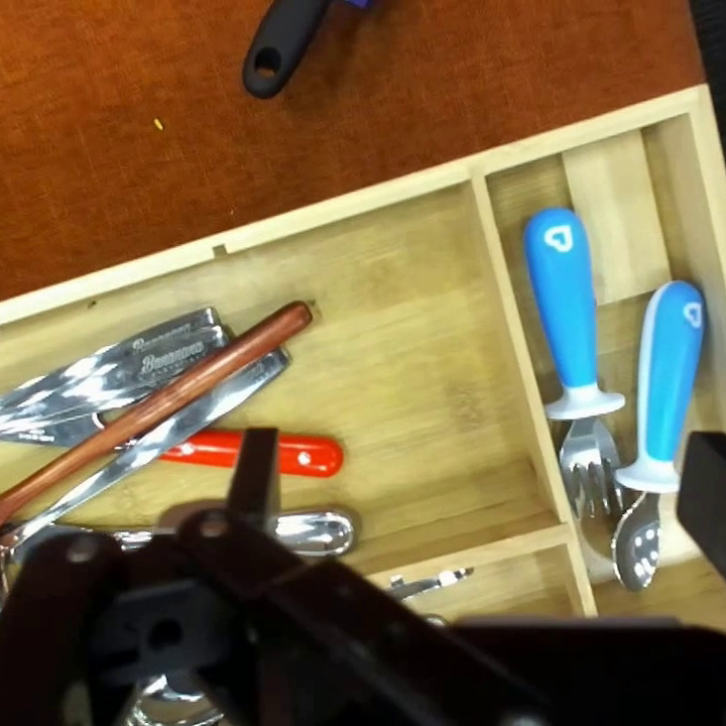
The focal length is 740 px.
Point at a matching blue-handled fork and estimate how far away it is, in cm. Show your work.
Pixel: (564, 293)
Opposite edges: (540, 212), (614, 533)
Apparent span = sqrt((614 - 540)^2 + (533 - 212)^2) = 329 px
Physical span: about 14.3 cm
Depth = focal length * physical span / apparent span = 740 * 14.3 / 329 = 32.2 cm
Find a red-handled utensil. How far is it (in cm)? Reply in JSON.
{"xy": [307, 457], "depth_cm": 33.3}
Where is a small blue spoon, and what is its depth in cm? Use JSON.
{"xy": [670, 394], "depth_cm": 30.5}
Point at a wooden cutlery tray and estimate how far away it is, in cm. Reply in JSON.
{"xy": [347, 208], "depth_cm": 28.1}
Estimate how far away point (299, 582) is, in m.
0.095
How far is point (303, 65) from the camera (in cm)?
41.9
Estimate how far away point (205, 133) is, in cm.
42.9
